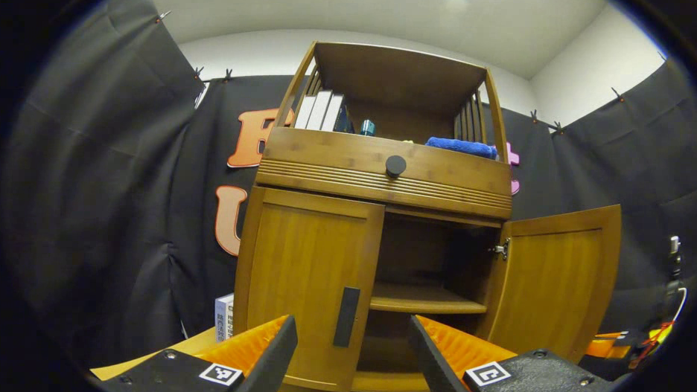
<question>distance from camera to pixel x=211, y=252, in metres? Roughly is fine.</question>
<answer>Approx. 0.92 m</answer>
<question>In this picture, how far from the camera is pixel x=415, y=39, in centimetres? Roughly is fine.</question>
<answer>Approx. 178 cm</answer>
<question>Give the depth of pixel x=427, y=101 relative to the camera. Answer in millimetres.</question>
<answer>Approx. 862 mm</answer>
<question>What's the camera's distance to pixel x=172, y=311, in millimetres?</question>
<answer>Approx. 766 mm</answer>
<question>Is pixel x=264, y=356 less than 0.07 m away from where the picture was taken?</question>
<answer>No</answer>
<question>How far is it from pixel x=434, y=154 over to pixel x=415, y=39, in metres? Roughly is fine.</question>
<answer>Approx. 2.14 m</answer>
